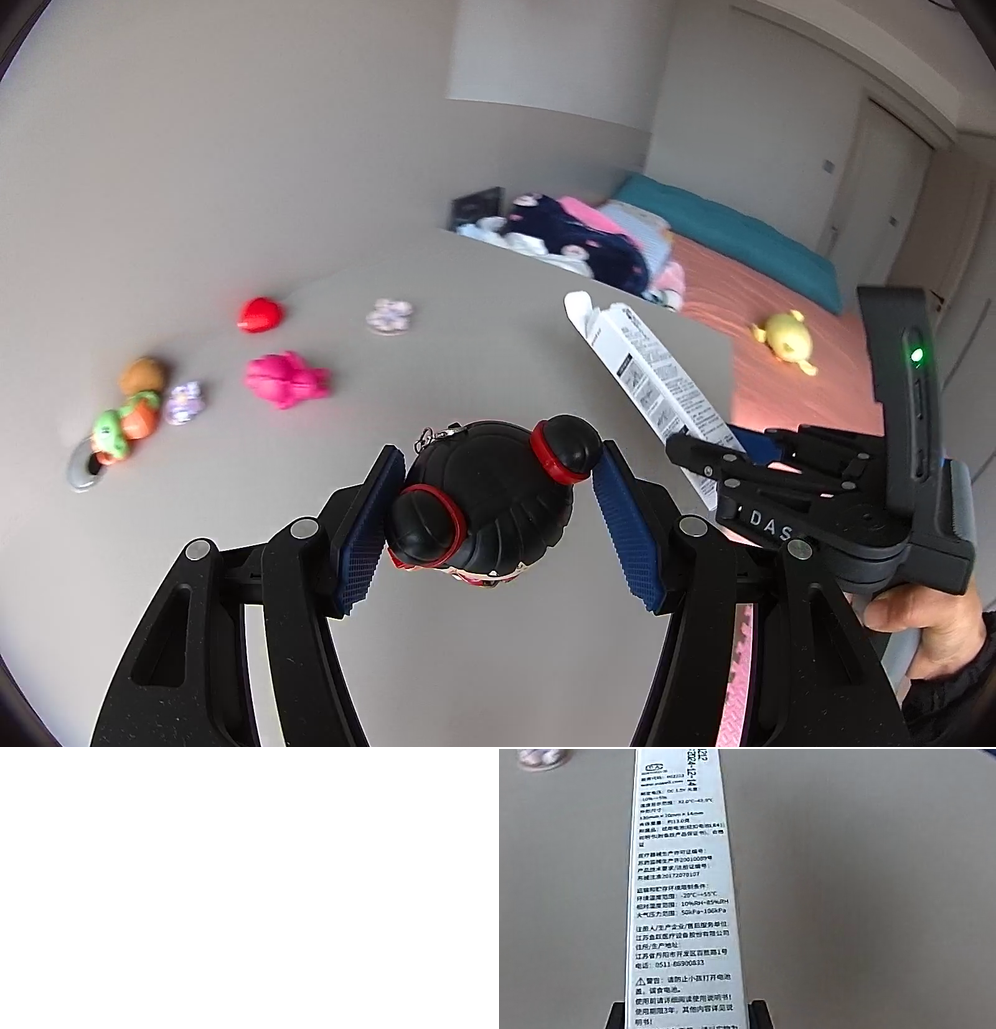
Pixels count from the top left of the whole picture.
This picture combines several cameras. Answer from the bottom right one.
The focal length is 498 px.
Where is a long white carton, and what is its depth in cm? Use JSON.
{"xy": [678, 950], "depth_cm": 11.3}
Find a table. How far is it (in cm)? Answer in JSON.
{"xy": [850, 918], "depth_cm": 23.3}
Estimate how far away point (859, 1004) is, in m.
0.203
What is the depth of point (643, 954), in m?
0.114
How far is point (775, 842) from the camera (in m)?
0.272
